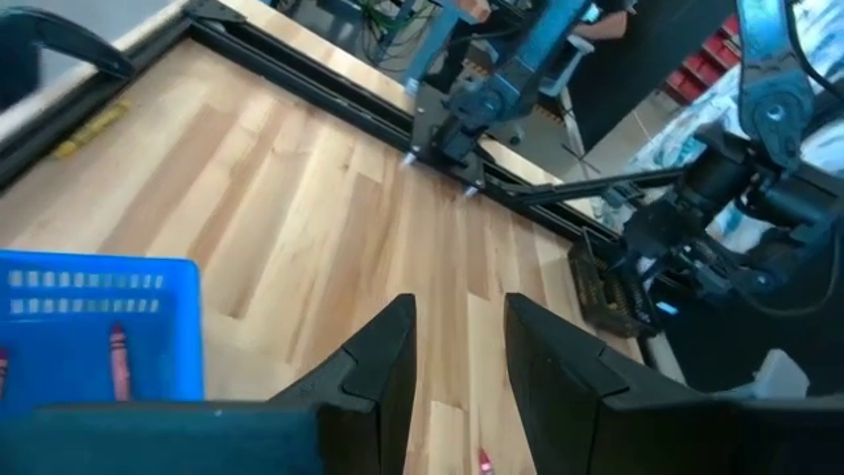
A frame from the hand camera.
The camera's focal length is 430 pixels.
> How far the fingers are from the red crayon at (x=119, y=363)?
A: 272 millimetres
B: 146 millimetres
A: 272 millimetres
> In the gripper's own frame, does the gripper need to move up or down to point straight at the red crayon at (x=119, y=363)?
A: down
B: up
A: down
